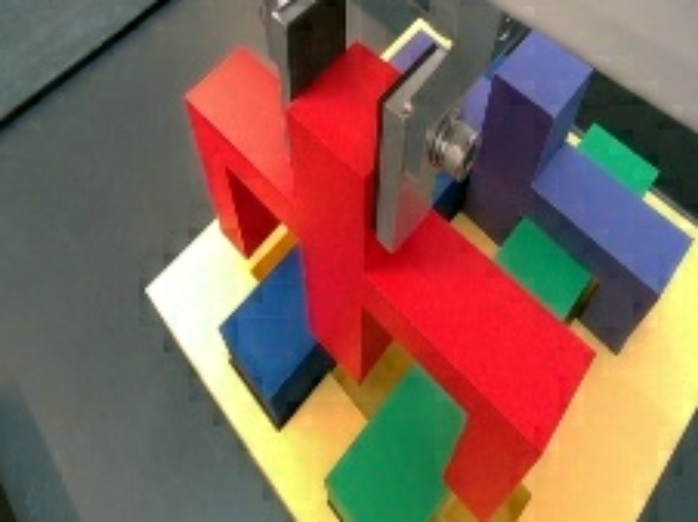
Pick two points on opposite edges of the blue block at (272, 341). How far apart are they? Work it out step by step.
True span ≈ 3.5 cm
Edges: (230, 354), (307, 331)
Apparent span = √((307 − 230)² + (354 − 331)²) = 80 px
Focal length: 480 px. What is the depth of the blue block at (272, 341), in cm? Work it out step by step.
Depth = focal length × true span / apparent span = 480 × 3.5 / 80 = 21.0 cm
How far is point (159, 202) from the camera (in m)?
0.356
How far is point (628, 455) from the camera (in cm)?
21.4
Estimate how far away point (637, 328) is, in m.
0.237
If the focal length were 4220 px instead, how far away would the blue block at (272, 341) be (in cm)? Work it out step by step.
Depth = focal length × true span / apparent span = 4220 × 3.5 / 80 = 184.6 cm
